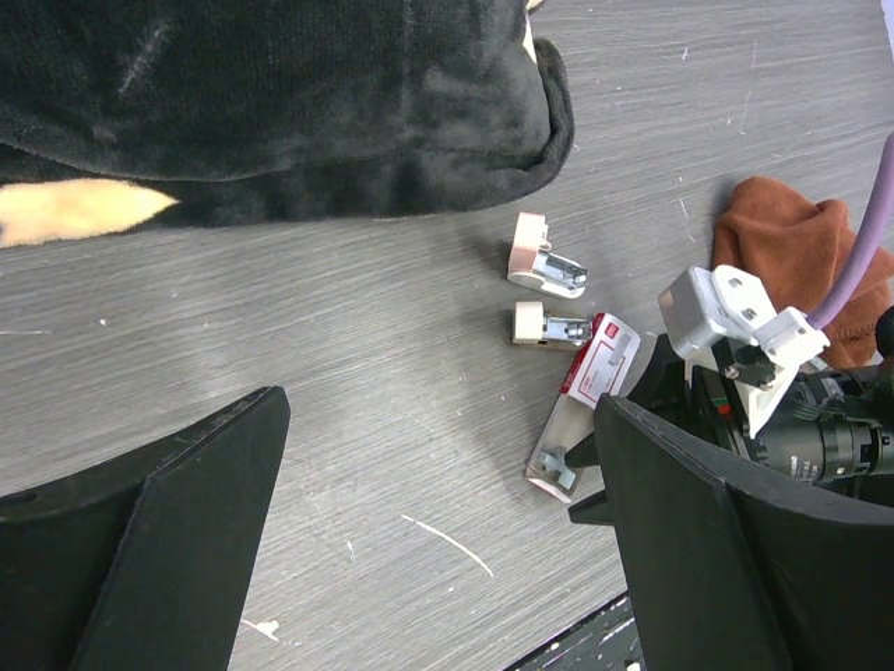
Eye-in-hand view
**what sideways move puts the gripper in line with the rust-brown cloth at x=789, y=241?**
From here, 11.0in to the right.

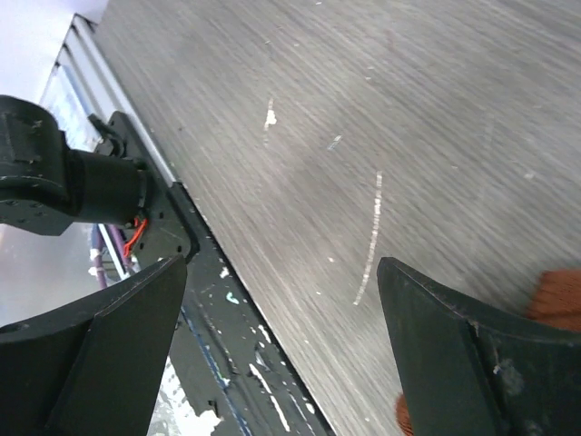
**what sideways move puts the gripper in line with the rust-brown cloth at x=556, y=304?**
From here, 4.3in to the right.

